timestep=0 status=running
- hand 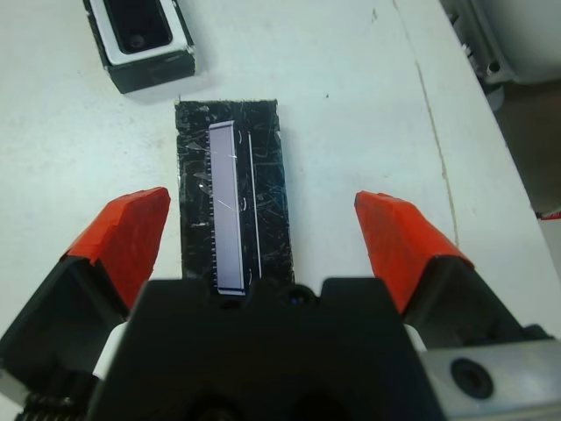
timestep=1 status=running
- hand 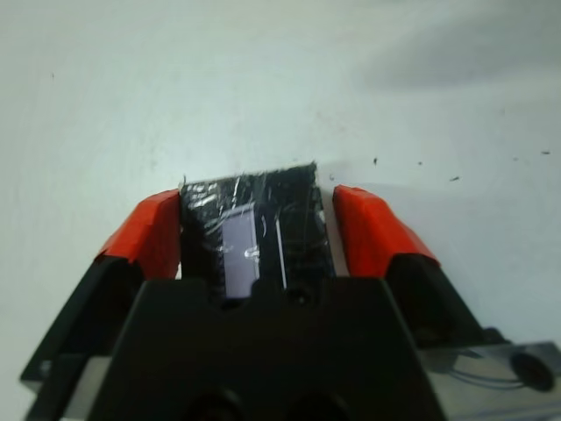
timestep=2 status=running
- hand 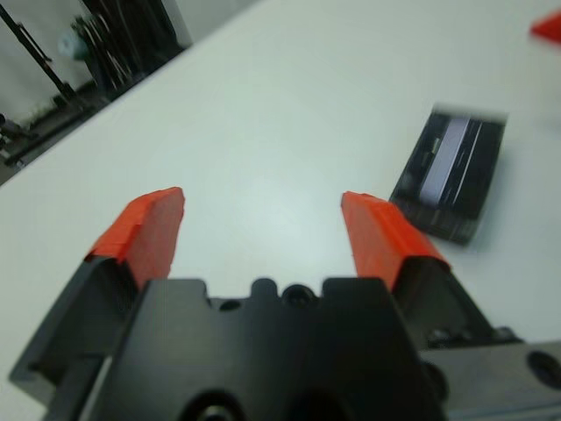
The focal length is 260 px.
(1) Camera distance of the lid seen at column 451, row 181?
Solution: I'd estimate 195 mm.
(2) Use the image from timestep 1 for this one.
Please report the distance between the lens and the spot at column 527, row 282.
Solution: Depth: 98 mm.
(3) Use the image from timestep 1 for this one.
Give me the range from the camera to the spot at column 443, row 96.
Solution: About 120 mm from the camera.
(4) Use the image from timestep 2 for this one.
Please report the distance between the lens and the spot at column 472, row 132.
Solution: That's 216 mm.
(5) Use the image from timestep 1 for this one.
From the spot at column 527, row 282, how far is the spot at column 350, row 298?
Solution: Roughly 93 mm in a straight line.
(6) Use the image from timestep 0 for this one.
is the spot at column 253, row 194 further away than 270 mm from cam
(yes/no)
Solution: No.
